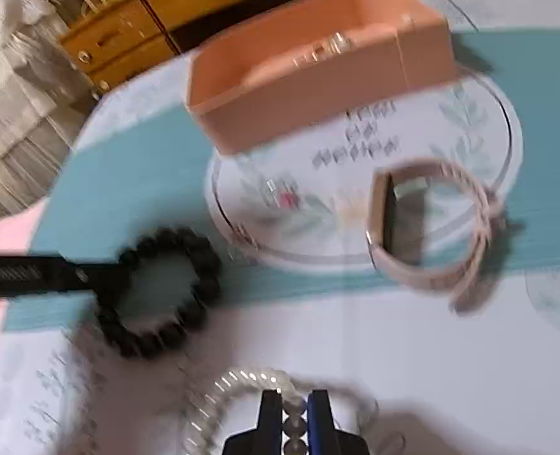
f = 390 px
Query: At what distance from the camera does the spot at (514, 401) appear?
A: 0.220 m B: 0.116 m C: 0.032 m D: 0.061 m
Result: B
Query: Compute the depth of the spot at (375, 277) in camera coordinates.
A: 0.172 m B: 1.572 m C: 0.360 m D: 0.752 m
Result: A
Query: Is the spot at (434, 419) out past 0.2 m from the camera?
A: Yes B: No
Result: B
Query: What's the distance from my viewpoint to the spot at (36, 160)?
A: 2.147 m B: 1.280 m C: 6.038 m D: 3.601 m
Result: B
